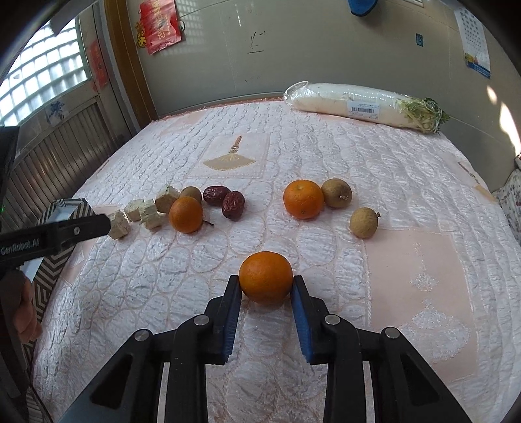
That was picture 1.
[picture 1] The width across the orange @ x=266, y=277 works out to 3.1cm.
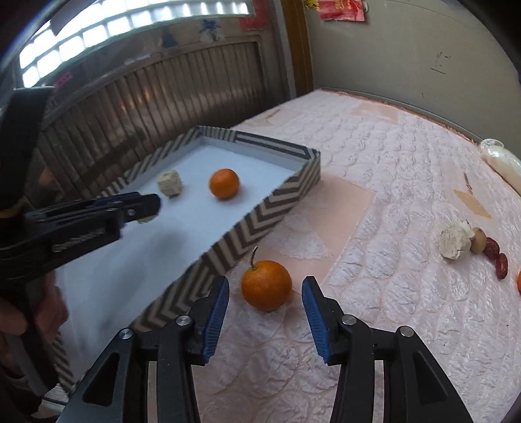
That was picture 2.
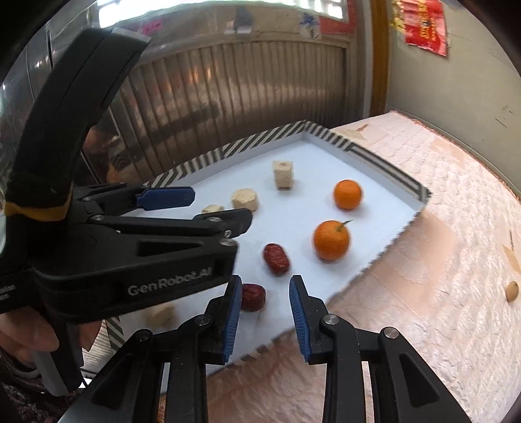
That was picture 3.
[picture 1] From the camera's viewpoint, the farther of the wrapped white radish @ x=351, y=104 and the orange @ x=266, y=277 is the wrapped white radish.
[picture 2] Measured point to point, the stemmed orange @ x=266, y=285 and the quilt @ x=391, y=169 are 21.3cm apart.
